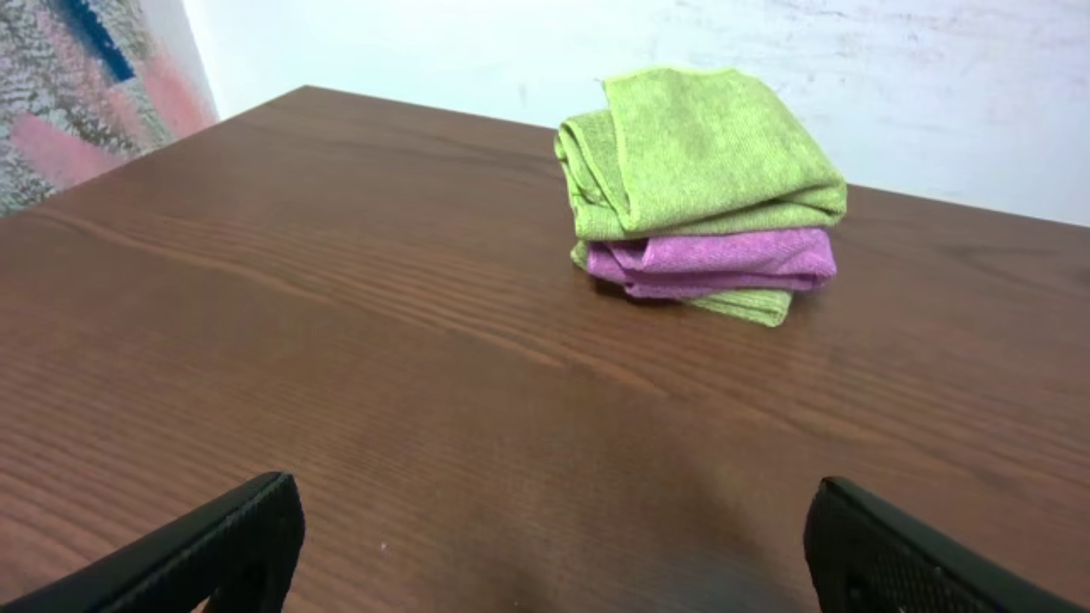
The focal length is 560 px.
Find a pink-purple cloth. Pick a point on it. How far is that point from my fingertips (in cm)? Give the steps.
Where the fingertips would meet: at (543, 503), depth ≈ 9.5 cm
Pink-purple cloth: at (668, 266), depth ≈ 32.3 cm
Ahead = object depth - fingertip depth = 32.3 - 9.5 = 22.8 cm
Right of the fingertips ≈ 7.0 cm
Down from the fingertips ≈ -5.8 cm
Straight-line distance = √(ahead² + right² + down²) = √(22.8² + 7.0² + (-5.8)²) = 24.5 cm
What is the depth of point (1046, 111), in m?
0.49
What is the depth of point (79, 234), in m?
0.42
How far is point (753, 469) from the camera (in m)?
0.28
